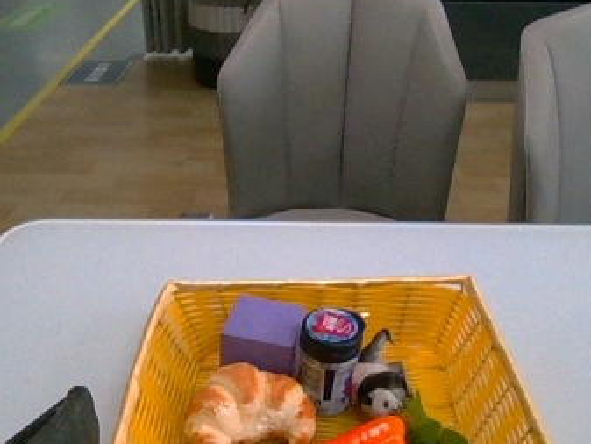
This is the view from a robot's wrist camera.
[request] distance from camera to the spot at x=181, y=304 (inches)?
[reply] I'd estimate 23.9 in.
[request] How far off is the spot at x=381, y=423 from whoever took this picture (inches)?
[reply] I'd say 19.3 in.
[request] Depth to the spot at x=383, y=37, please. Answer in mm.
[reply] 1179 mm.
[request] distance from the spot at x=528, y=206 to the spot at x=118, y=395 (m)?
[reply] Estimated: 0.779 m.
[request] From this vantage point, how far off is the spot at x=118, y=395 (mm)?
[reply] Around 581 mm.
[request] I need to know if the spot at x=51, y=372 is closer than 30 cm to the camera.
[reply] Nope
